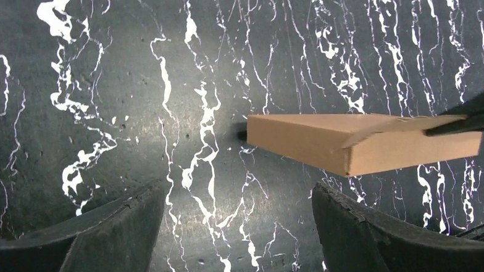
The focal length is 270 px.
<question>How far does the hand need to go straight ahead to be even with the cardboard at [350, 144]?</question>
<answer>3.5 cm</answer>
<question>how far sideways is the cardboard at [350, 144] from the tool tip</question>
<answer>right: 7.6 cm</answer>
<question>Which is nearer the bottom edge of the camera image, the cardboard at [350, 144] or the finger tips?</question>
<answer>the finger tips</answer>
